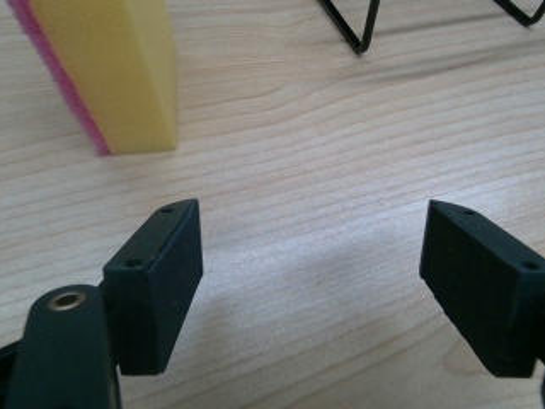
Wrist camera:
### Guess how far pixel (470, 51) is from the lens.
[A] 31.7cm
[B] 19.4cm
[B]

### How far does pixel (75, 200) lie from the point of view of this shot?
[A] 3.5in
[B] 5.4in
[B]

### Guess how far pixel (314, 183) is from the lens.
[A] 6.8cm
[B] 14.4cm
[B]

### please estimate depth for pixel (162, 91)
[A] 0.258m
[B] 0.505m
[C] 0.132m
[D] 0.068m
[C]

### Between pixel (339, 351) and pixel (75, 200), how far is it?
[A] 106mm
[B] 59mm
[A]

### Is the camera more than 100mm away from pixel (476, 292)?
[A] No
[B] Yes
[A]

